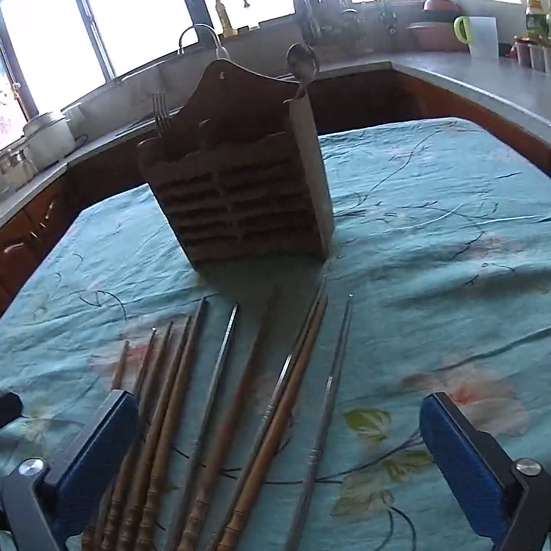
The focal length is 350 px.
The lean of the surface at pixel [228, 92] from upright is 21 degrees.
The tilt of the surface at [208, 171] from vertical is 0 degrees.
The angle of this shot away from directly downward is 54 degrees.
